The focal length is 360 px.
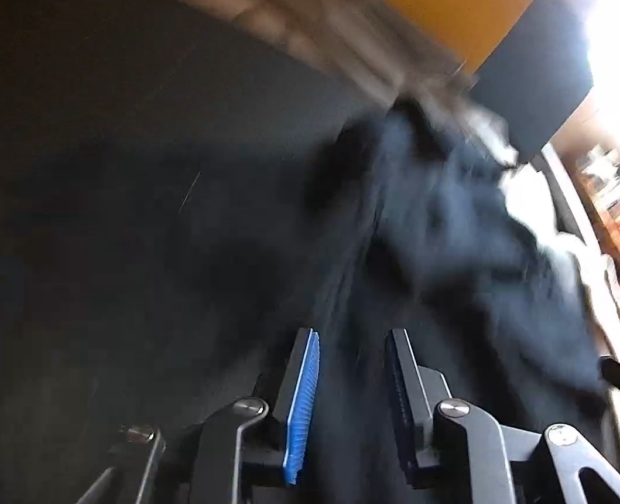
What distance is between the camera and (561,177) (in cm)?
88.3

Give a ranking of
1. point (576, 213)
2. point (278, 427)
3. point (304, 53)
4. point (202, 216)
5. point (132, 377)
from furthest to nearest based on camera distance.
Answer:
1. point (576, 213)
2. point (304, 53)
3. point (202, 216)
4. point (132, 377)
5. point (278, 427)

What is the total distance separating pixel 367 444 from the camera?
0.480ft

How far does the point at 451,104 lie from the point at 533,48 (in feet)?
1.165

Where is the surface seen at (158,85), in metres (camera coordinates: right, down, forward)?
(-0.104, -0.108, 0.207)

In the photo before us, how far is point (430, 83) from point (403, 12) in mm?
193

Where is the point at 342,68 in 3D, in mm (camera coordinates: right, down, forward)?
(48, -311, 556)

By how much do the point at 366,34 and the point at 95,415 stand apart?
697 millimetres

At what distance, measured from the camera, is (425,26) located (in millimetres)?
699

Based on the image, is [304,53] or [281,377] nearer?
[281,377]

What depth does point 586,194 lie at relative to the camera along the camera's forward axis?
3.552 ft

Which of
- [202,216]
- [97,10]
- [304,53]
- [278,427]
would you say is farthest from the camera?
[304,53]

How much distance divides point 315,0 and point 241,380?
0.654 meters

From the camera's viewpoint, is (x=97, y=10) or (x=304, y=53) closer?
(x=97, y=10)

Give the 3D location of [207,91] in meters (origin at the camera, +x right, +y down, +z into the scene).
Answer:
(-0.074, -0.111, 0.228)

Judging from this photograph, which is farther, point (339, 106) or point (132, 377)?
point (339, 106)

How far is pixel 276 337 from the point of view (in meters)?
0.150

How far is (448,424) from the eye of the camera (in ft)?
0.232

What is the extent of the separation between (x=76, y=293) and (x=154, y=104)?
13.2cm

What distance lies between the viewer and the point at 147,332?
0.127 metres

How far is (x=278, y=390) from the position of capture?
0.292 ft

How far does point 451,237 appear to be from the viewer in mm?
265

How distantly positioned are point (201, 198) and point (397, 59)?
62.2 centimetres
